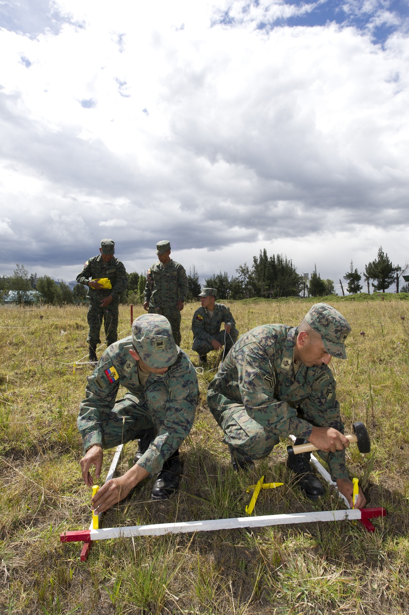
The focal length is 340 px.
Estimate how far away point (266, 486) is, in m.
2.539
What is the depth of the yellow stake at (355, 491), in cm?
239.5
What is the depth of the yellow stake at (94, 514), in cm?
222.5
